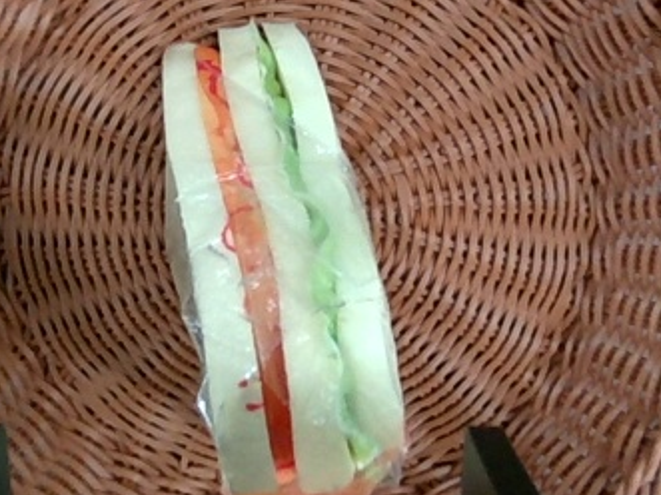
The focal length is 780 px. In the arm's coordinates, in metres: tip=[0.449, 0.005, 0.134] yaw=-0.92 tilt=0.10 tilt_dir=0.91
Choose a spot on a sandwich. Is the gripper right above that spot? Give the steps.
Sandwich: pixel (278, 282)
Going straight down, the gripper lands at: (248, 411)
Offset right in the picture ≈ 0.006 m
Offset up in the picture ≈ 0.027 m
Picture right, in the arm's axes = (cos(yaw), sin(yaw)) = (cos(-0.92), sin(-0.92)) = (0.606, -0.796)
Picture up, in the arm's axes = (-sin(yaw), cos(yaw)) = (0.796, 0.606)
Move = offset right · picture right + offset up · picture up = 0.006 · (0.606, -0.796) + 0.027 · (0.796, 0.606) = (0.025, 0.012) m
New position = tip + move = (0.449, 0.005) + (0.025, 0.012) = (0.474, 0.017) m
Distance to move = √(0.025² + 0.012²) = 0.028 m
Lined up (within 0.02 m)? 0.028 ≥ 0.02, so no
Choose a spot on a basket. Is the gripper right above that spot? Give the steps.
Basket: pixel (594, 202)
Going straight down, the gripper lands at: (248, 411)
Offset right in the picture ≈ 0.115 m
Offset up in the picture ≈ 0.039 m
Picture right, in the arm's axes = (cos(yaw), sin(yaw)) = (cos(-0.92), sin(-0.92)) = (0.606, -0.796)
Picture up, in the arm's axes = (-sin(yaw), cos(yaw)) = (0.796, 0.606)
Move = offset right · picture right + offset up · picture up = 0.115 · (0.606, -0.796) + 0.039 · (0.796, 0.606) = (0.101, -0.068) m
New position = tip + move = (0.449, 0.005) + (0.101, -0.068) = (0.550, -0.063) m
Distance to move = √(0.101² + (-0.068)²) = 0.122 m
Lined up (within 0.02 m)? 0.122 ≥ 0.02, so no
